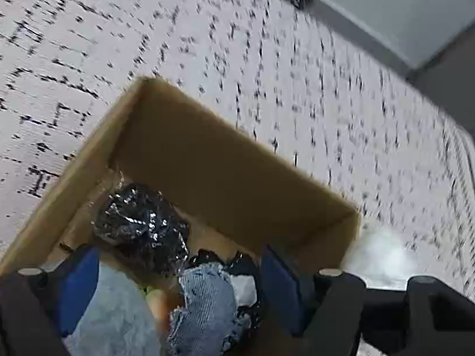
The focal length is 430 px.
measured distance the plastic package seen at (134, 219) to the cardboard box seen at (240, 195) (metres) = 0.07
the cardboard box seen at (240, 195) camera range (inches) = 11
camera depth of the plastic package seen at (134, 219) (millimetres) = 237
